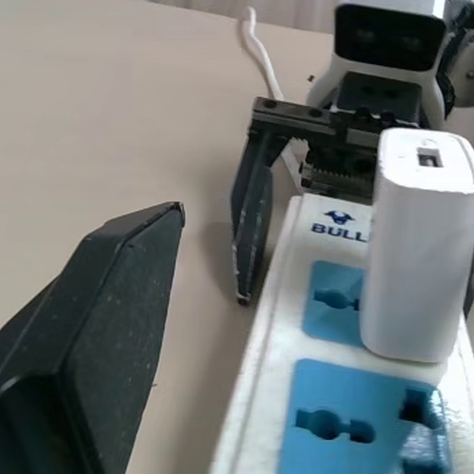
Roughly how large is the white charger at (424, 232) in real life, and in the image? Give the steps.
Actual size ≈ 5.7 cm
Endpoints: (410, 360), (436, 131)
Size in the image = √((436 − 410)² + (360 − 131)²) = 230 px
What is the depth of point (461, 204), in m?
0.11
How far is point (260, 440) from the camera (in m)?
0.11
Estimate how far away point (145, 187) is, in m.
0.26
